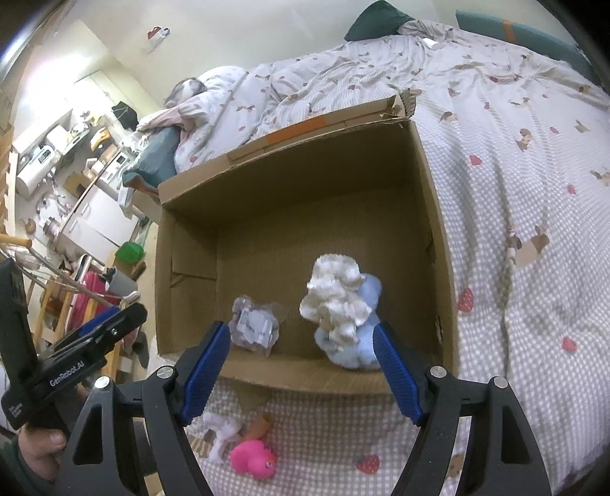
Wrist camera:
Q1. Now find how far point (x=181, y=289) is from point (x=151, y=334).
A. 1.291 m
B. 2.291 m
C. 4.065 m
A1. A. 1.291 m

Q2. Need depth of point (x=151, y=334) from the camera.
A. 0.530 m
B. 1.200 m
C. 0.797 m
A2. B. 1.200 m

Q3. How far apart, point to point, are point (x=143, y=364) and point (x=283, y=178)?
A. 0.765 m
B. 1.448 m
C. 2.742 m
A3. B. 1.448 m

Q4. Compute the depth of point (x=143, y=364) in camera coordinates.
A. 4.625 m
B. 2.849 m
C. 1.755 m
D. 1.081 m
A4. D. 1.081 m

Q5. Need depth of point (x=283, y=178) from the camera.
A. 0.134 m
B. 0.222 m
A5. B. 0.222 m

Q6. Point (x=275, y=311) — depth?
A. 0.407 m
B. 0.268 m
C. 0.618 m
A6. B. 0.268 m

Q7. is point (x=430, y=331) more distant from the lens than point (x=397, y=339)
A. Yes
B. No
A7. A. Yes

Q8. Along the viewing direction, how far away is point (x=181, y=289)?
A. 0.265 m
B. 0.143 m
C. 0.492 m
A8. A. 0.265 m

